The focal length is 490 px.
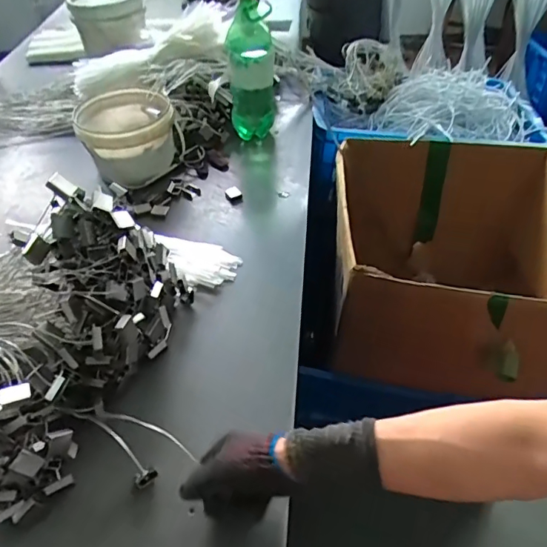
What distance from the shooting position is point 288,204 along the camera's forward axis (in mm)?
1088

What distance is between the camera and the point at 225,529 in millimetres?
572

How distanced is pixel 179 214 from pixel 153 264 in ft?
1.097

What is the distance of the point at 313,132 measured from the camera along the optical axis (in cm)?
138.5

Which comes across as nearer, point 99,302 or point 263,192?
point 99,302

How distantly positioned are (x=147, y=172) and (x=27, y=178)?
1.055ft

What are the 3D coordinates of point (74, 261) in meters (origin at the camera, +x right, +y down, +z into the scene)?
(-0.274, -0.017, 0.680)

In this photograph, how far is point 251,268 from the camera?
3.076 ft

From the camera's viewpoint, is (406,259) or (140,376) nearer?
(140,376)

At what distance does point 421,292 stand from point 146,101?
829 millimetres

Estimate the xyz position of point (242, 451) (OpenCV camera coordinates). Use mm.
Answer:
(-33, 188, 521)

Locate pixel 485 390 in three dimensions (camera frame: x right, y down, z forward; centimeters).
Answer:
(43.6, 24.0, 101.3)

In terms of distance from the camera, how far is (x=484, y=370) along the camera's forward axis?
3.181ft

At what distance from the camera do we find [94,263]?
0.686 m

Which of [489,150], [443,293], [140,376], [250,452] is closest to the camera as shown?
[250,452]

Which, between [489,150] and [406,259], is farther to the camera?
[406,259]

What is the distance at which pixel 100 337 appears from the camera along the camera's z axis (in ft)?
2.124

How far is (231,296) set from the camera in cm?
88.4

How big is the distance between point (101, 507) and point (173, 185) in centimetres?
72.2

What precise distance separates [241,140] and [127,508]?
3.169ft

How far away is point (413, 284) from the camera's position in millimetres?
850

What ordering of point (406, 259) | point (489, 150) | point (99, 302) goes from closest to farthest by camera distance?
point (99, 302), point (489, 150), point (406, 259)

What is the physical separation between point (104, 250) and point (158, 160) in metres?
0.505
